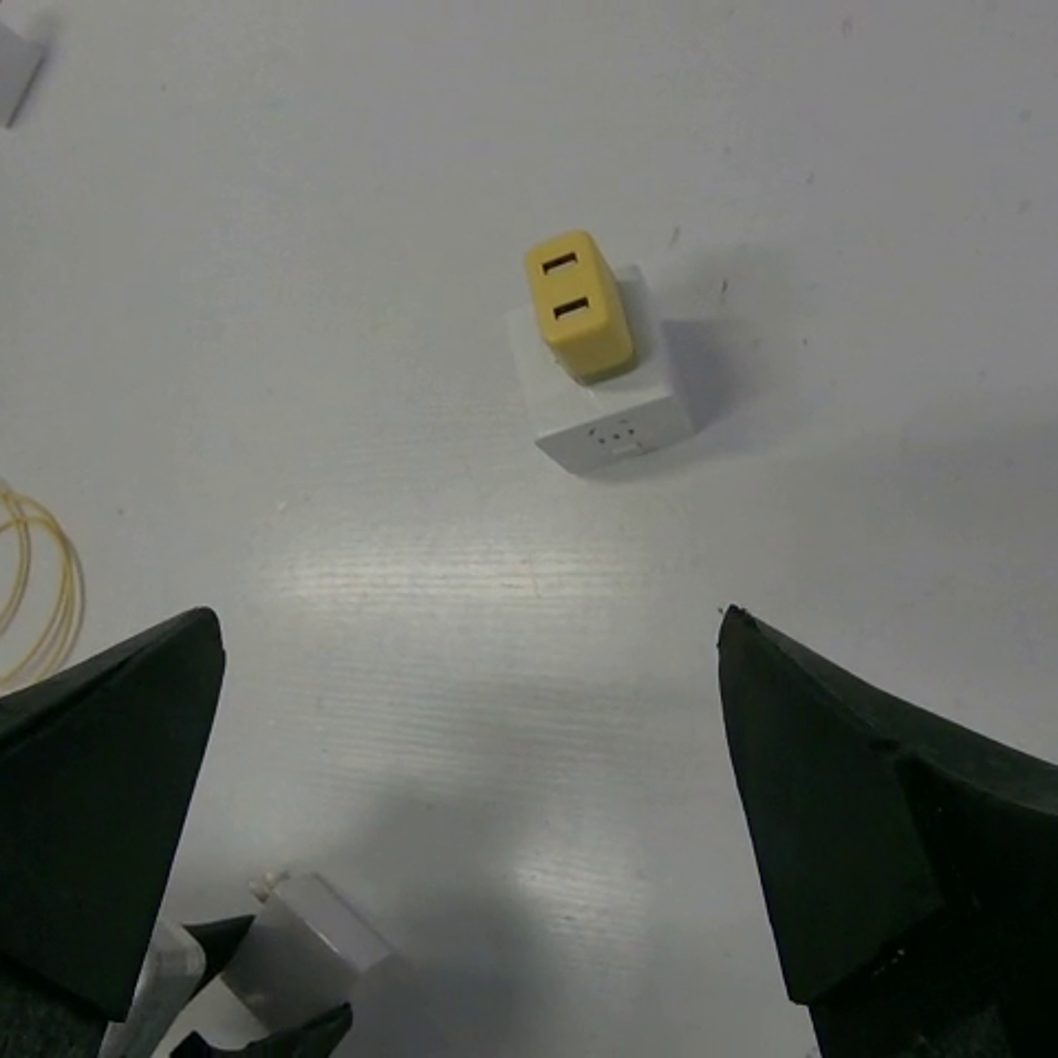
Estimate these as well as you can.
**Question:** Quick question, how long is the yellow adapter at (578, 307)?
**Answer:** I'd put the yellow adapter at (578, 307) at 5.4 cm.

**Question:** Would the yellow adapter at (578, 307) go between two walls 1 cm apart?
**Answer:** nope

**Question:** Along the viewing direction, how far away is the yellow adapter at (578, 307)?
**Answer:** Maybe 30.2 cm.

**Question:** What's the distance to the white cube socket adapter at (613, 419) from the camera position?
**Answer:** Roughly 33.7 cm.

